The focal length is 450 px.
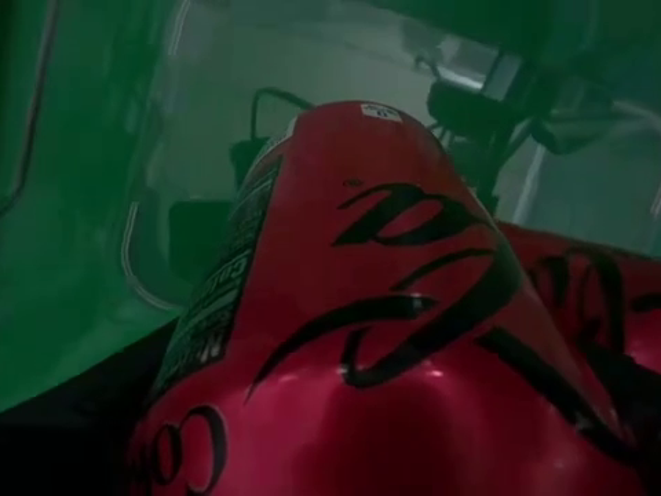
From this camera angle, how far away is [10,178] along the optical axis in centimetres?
17.7

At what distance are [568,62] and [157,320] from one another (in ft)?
0.697

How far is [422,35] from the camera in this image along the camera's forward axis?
188 millimetres

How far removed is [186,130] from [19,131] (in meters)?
0.068

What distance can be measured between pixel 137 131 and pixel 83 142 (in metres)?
0.023

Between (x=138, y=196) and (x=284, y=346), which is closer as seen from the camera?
(x=284, y=346)

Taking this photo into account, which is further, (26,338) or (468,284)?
(26,338)

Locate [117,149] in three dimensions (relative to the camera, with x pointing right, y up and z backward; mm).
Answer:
(-89, 41, -181)

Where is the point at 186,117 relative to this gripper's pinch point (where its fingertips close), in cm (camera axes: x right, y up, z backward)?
(-6.3, 7.4, -7.2)

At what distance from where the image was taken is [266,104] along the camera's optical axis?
185mm

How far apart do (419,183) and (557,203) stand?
154 millimetres

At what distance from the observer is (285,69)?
18.3 cm

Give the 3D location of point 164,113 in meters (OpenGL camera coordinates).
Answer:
(-0.069, 0.056, -0.181)

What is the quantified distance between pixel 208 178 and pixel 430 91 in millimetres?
101

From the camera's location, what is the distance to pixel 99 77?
0.575ft

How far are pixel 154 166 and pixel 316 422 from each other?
16.2 cm

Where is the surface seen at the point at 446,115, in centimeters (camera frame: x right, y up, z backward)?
(5.0, 5.7, -19.6)

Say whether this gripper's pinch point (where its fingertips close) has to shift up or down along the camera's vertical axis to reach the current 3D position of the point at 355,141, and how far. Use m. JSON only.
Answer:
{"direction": "up", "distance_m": 0.044}

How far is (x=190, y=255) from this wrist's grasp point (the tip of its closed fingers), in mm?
106

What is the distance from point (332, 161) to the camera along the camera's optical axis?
0.301ft

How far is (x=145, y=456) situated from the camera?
0.192ft

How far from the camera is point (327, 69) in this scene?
18.5cm

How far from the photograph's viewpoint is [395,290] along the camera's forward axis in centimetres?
6.1

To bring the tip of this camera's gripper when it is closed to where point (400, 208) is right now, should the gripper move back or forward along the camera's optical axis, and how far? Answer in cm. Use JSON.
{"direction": "back", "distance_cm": 3.4}

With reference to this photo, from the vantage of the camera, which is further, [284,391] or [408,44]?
[408,44]
